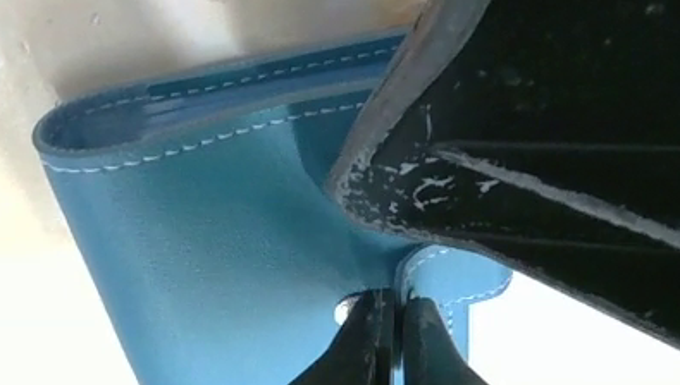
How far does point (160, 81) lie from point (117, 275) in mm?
35

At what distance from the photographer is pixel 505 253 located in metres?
0.110

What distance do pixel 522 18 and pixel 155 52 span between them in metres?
0.072

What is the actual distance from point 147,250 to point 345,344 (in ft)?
0.138

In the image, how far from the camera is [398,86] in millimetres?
89

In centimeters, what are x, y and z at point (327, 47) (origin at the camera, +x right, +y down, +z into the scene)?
(-0.2, -2.5, 13.2)

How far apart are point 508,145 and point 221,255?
6.5 centimetres

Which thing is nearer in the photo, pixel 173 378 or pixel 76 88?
pixel 76 88

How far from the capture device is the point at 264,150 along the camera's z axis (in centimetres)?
12.8

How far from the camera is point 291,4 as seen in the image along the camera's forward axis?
0.419ft

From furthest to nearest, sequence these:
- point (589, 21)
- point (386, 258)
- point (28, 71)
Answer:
1. point (386, 258)
2. point (28, 71)
3. point (589, 21)

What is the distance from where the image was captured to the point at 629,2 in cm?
6.8

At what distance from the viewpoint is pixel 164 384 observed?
157mm

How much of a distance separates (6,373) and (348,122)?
100mm

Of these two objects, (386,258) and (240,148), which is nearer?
(240,148)

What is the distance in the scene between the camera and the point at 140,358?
0.497 ft

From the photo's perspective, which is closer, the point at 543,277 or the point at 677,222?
the point at 677,222

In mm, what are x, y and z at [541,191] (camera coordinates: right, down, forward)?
(24, 0, 89)

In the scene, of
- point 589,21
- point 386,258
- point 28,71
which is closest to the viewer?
point 589,21

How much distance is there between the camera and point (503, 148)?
93 millimetres

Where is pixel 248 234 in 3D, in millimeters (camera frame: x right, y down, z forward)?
(-16, 8, 138)

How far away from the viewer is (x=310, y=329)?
0.519 ft

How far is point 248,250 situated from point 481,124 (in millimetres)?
61
